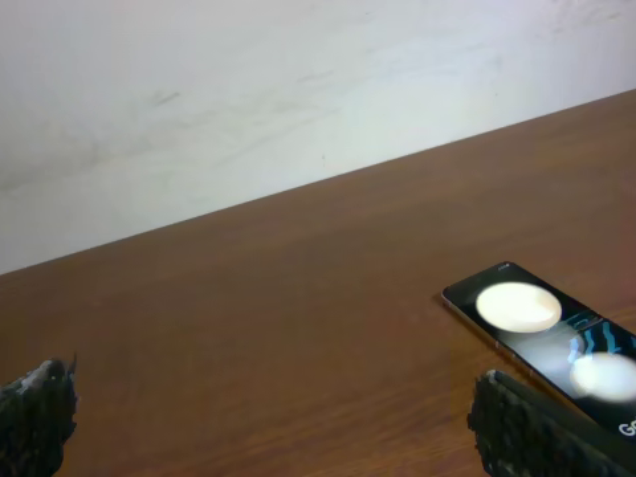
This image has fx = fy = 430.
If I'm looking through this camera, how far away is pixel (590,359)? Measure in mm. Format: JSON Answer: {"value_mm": 283}
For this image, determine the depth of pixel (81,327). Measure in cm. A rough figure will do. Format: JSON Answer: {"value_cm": 43}
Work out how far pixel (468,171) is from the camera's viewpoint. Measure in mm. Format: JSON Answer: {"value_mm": 563}
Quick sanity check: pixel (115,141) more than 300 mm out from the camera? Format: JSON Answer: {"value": true}
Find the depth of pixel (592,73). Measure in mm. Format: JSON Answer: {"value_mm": 657}
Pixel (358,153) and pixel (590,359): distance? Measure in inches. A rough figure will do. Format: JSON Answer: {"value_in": 16}
